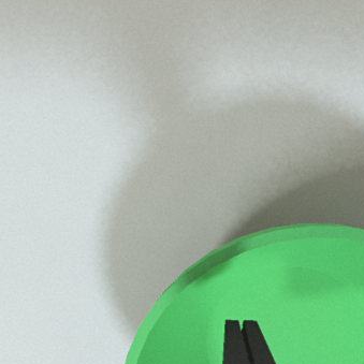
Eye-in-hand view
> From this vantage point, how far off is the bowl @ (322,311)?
Around 15.3 cm
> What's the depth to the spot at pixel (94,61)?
Around 13.9 cm
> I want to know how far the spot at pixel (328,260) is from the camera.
Around 14.5 cm
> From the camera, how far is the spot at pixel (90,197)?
Around 14.9 cm
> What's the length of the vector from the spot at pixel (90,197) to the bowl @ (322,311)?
Around 8.2 cm
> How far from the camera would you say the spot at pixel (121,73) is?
Around 14.0 cm
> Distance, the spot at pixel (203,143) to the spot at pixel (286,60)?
Around 3.4 cm
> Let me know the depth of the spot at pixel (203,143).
Around 14.4 cm
